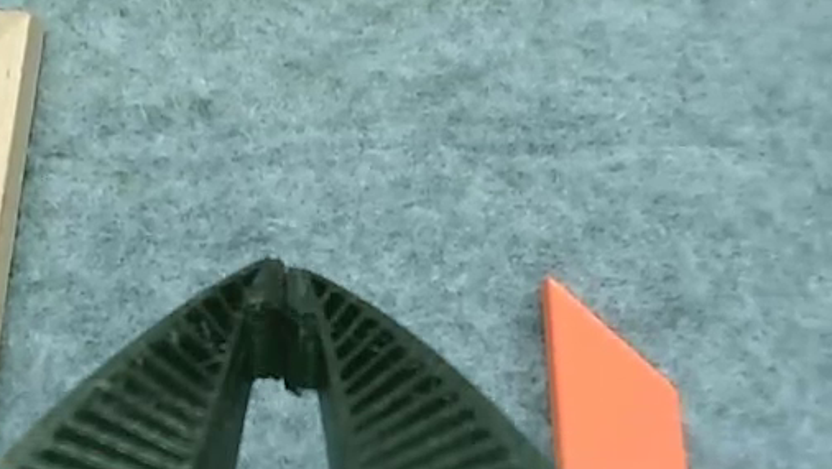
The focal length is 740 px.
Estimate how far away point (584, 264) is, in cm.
17.1
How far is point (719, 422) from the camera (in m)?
0.16
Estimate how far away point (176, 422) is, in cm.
8.8
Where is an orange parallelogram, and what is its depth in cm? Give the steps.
Position in the image: (612, 422)
Edges: (550, 414), (680, 401)
Size in the image = √((680 − 550)² + (414 − 401)²) = 131 px
True size ≈ 2.7 cm
Distance = focal length × true size / size in the image = 740 × 2.7 / 131 = 15.3 cm
